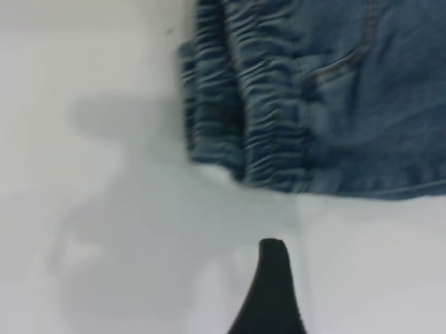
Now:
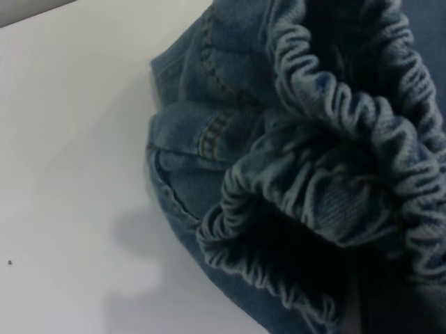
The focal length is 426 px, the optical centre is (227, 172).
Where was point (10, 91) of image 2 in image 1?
out of view
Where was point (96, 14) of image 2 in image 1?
out of view
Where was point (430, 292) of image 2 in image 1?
on the gripper
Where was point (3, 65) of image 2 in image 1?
out of view
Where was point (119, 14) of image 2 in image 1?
out of view
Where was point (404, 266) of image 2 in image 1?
on the gripper
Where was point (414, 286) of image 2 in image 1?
on the gripper
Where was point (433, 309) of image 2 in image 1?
on the gripper
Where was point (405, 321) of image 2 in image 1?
on the gripper
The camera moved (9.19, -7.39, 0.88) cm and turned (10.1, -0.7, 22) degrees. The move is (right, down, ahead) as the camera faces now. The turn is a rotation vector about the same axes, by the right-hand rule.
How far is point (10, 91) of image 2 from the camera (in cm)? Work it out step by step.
In image 1: out of view, so can't triangulate
Estimated depth ≈ 34.1 cm
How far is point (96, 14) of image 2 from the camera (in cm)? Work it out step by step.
In image 1: out of view, so can't triangulate
Estimated depth ≈ 36.3 cm
